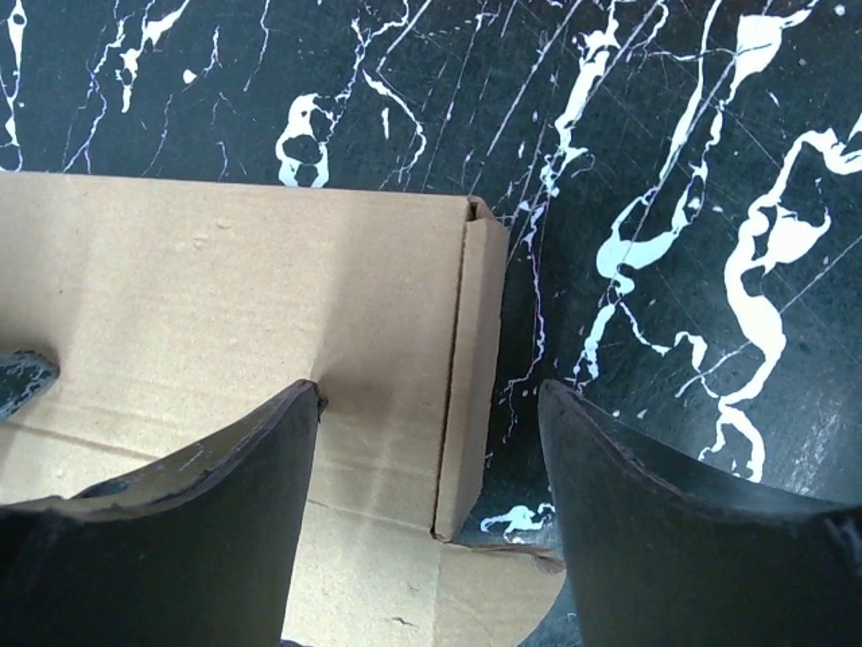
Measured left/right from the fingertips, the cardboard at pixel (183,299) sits 7.6cm left.
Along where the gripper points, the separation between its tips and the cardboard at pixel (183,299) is 3.0cm.
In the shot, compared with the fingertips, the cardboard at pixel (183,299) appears higher.
